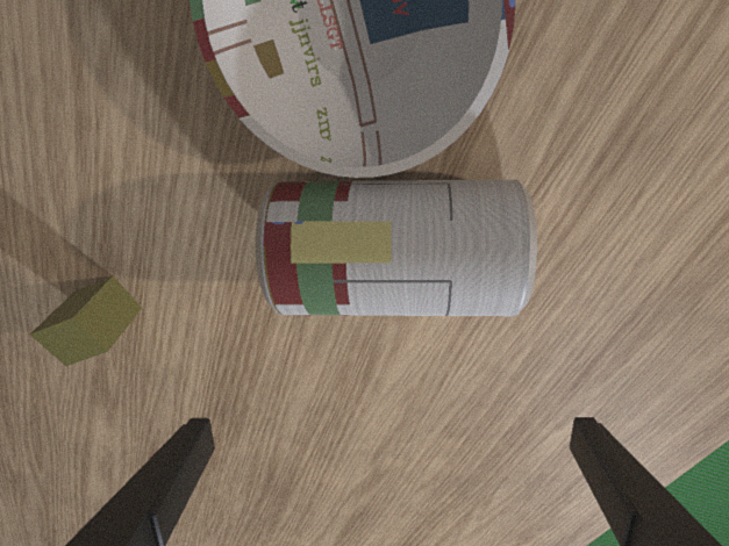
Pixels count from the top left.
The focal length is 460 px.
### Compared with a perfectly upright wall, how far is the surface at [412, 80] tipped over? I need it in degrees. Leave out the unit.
55

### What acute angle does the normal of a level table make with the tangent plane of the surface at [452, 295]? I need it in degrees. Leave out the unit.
82

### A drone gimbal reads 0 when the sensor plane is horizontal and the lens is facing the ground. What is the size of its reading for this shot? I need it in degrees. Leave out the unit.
34

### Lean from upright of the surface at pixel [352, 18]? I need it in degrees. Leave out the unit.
90

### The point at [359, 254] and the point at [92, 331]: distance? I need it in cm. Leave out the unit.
17.4

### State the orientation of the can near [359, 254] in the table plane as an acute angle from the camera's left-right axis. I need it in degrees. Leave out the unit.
3

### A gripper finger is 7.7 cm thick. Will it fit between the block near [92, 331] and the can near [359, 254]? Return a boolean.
true

